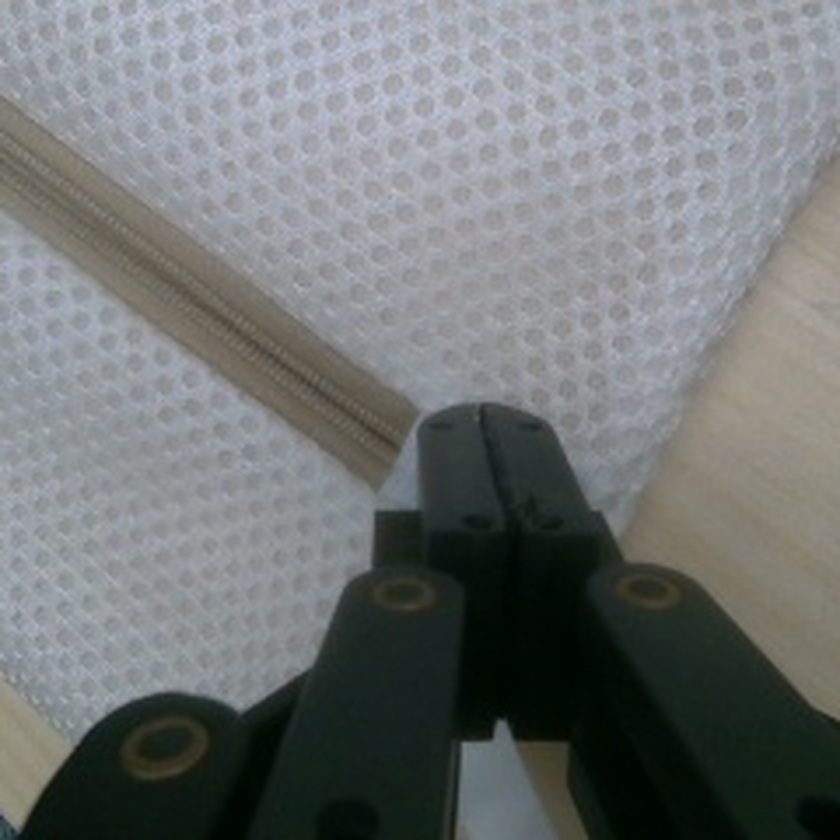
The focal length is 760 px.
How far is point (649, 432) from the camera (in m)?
0.10
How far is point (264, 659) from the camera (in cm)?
9.7
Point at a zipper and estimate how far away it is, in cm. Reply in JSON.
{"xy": [124, 243], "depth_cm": 11.9}
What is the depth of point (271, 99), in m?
0.11
